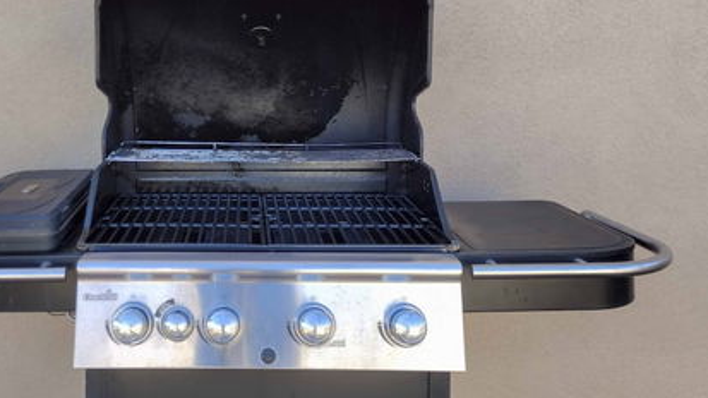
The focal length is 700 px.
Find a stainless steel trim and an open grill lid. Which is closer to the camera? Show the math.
Stainless steel trim: pixel (273, 311), depth ≈ 109.7 cm
Open grill lid: pixel (264, 64), depth ≈ 148.1 cm
Depths: 109.7 < 148.1
Closer: stainless steel trim
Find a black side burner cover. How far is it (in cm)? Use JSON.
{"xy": [16, 213], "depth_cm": 116.3}
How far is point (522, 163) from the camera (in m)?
1.805
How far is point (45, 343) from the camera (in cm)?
195.7
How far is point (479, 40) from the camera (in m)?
1.748
